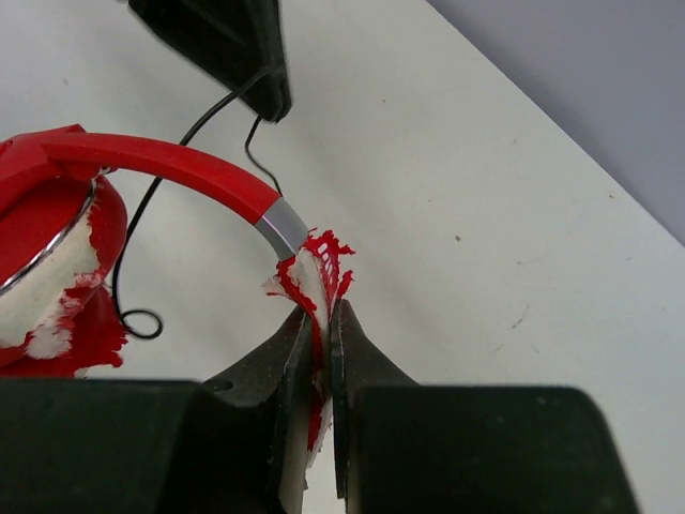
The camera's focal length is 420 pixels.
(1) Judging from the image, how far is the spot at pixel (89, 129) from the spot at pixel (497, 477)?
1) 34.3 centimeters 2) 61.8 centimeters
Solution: 2
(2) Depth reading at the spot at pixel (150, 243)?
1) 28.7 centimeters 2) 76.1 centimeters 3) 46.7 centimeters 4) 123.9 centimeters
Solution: 3
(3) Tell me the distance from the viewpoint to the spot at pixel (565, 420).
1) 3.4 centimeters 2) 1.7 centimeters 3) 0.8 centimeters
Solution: 1
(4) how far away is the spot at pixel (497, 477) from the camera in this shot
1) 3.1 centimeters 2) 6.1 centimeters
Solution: 1
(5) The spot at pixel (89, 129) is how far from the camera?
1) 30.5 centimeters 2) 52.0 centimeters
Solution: 2
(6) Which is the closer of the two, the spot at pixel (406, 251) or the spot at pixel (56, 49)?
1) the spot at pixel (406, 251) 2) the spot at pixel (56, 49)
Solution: 1
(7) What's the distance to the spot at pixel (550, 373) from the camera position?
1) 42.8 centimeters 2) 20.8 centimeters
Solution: 1
